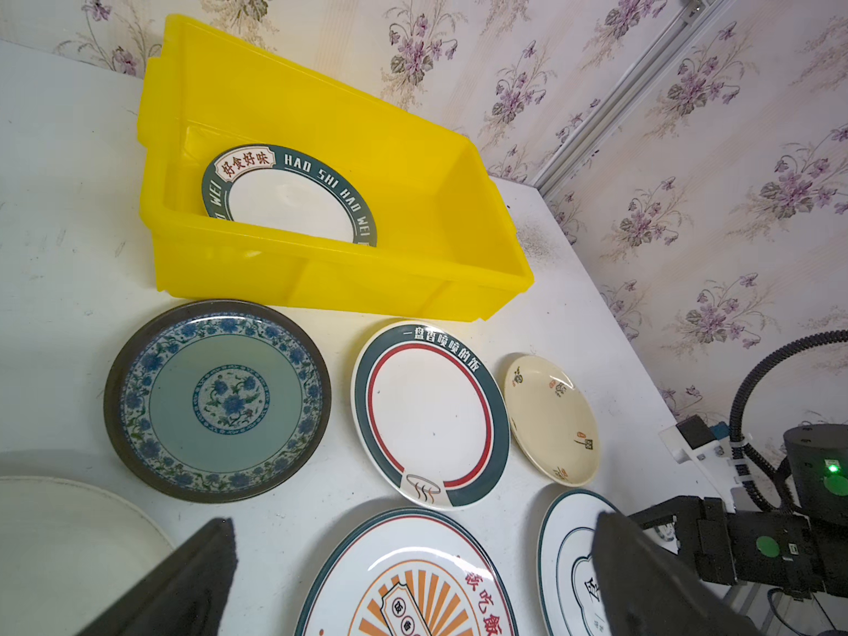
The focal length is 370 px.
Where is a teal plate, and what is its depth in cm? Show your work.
Pixel: (217, 399)
Edge pixels: (217, 300), (217, 502)
Apparent size = 502 − 300 = 202 px
Real size ≈ 14.4 cm
Depth = focal length × real size / apparent size = 370 × 14.4 / 202 = 26.4 cm
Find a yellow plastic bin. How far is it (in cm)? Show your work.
Pixel: (224, 94)
Edge pixels: (326, 308), (345, 85)
Apparent size = √((345 − 326)² + (308 − 85)²) = 224 px
Real size ≈ 24.6 cm
Depth = focal length × real size / apparent size = 370 × 24.6 / 224 = 40.6 cm
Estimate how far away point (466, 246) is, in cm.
50.5
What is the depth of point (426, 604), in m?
0.283
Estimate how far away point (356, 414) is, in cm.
31.5
